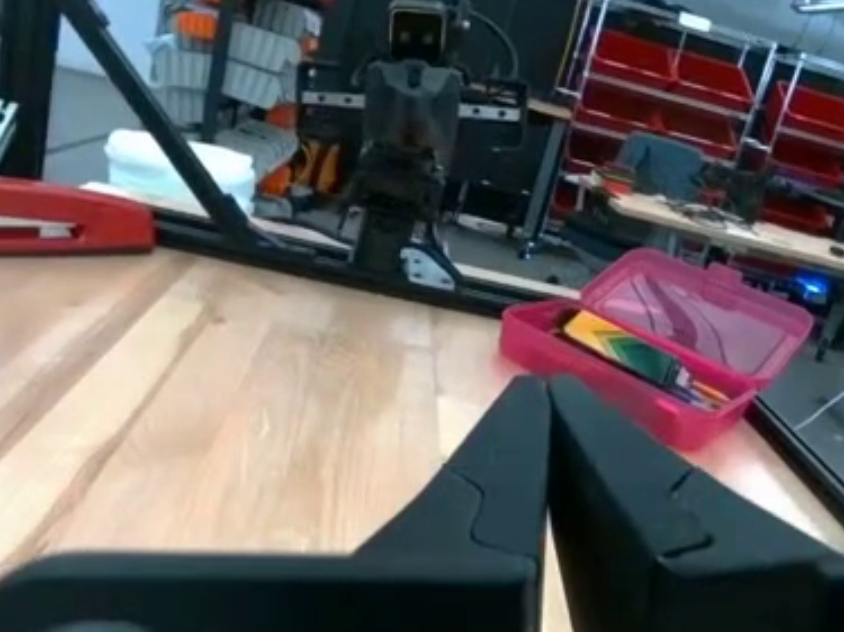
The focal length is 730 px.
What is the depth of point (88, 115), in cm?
412.5
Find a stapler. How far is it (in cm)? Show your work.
Position in the image: (3, 217)
Endpoints: (37, 181), (37, 253)
Size in the image = 253 - 181 = 72 px
True size ≈ 6.1 cm
Depth = focal length · true size / size in the image = 730 · 6.1 / 72 = 61.8 cm
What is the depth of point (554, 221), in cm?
400.4
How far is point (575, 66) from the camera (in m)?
4.283
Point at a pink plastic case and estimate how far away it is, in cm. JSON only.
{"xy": [732, 329], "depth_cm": 76.9}
